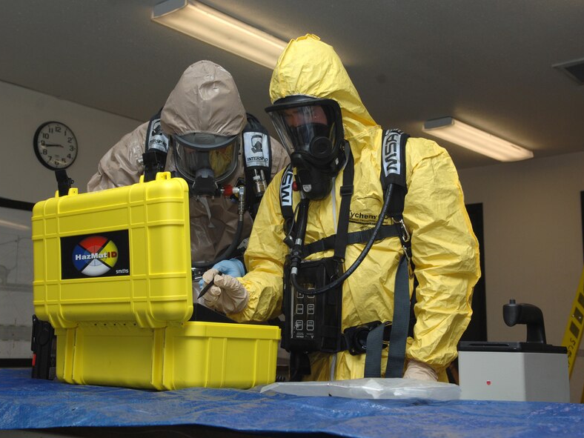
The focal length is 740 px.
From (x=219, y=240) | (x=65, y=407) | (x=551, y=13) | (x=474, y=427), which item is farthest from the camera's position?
(x=551, y=13)

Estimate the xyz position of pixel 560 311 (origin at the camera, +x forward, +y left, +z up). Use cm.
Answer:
(649, -237, -82)

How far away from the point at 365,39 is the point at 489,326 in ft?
12.2

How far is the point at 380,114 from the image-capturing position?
566 cm

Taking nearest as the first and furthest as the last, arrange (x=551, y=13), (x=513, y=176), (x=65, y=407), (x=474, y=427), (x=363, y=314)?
(x=474, y=427) → (x=65, y=407) → (x=363, y=314) → (x=551, y=13) → (x=513, y=176)

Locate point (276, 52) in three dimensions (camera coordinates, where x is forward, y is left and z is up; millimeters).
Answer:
(4325, 93, 974)

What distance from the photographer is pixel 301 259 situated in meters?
2.05

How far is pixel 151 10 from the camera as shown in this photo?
12.9 feet

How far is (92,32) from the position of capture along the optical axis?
167 inches

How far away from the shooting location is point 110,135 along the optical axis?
5.84 meters

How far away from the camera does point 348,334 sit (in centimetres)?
199

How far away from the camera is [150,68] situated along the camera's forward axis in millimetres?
4778

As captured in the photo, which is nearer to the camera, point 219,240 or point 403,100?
point 219,240

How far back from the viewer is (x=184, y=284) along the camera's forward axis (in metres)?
1.65

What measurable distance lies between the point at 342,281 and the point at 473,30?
255 cm

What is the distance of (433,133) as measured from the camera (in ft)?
19.5

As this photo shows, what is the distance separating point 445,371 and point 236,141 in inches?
39.7

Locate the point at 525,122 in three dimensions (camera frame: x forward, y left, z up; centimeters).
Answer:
(572, -182, 75)

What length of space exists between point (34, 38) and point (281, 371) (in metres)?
2.92

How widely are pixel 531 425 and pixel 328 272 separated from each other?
94 centimetres

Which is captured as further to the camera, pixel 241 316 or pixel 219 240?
pixel 219 240

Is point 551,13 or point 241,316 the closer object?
point 241,316

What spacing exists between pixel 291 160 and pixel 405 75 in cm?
289
